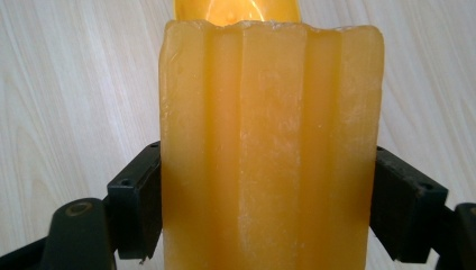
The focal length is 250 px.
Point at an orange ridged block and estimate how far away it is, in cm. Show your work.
Location: (269, 92)
Edges: (161, 145), (375, 145)
Span in pixels = 375 - 161 = 214 px
True span ≈ 6.5 cm
Distance = focal length * true span / span in pixels = 250 * 6.5 / 214 = 7.6 cm
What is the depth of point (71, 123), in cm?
19.5
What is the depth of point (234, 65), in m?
0.069
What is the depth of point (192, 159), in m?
0.073
